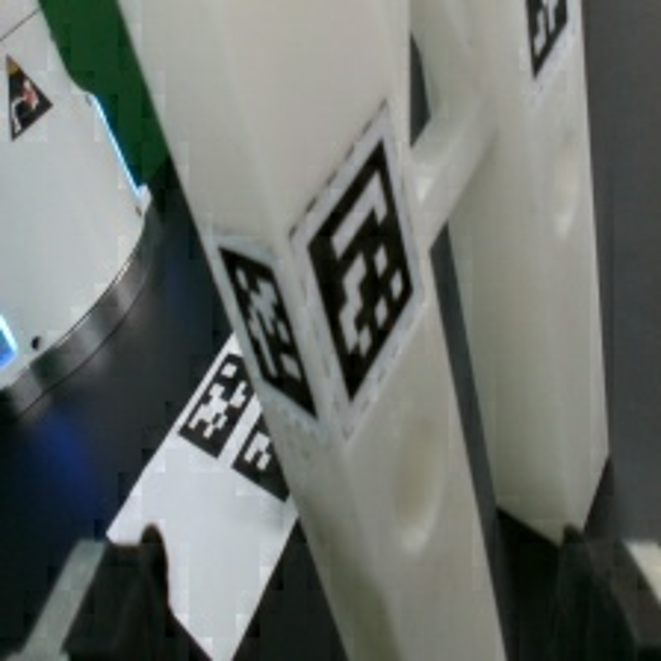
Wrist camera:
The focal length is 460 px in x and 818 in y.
Please tell me the depth of the tagged post at [340, 326] as seen from the camera. [metres] A rough figure will do. Number only.
0.08

Camera distance of the spot at pixel [13, 293], in metres? A rough figure will do. Number only.
0.42

which one closer to camera, the spot at pixel [452, 455] or the spot at pixel [81, 116]?
spot at pixel [452, 455]

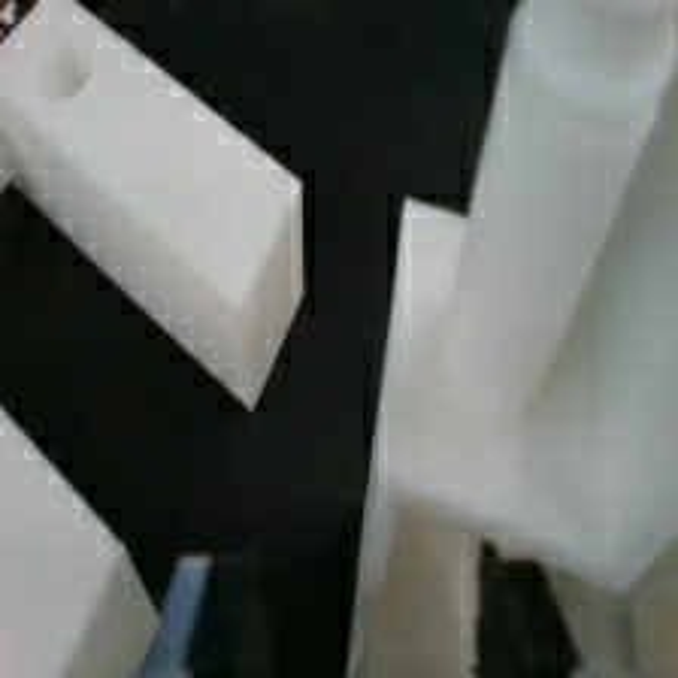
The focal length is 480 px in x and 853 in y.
Please tell me the depth of the spot at pixel [322, 313] as seen from the camera. [metres] A rough figure will do. Number only.
0.16

Camera distance of the thick white block at [152, 195], in metres? A rough figure will do. Number only.
0.13

which one closer to camera, the spot at pixel [437, 192] or the spot at pixel [77, 600]?
spot at pixel [77, 600]

